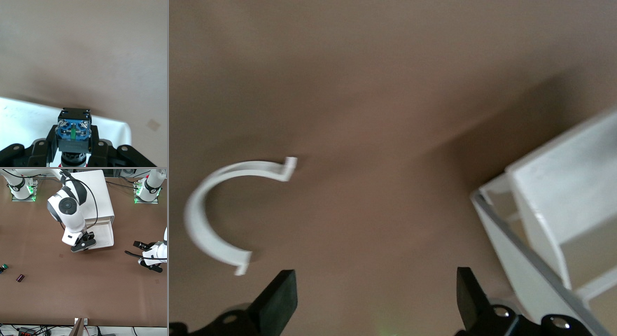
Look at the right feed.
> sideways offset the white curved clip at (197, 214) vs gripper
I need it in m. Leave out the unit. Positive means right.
-0.253
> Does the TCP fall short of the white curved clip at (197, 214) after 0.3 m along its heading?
no
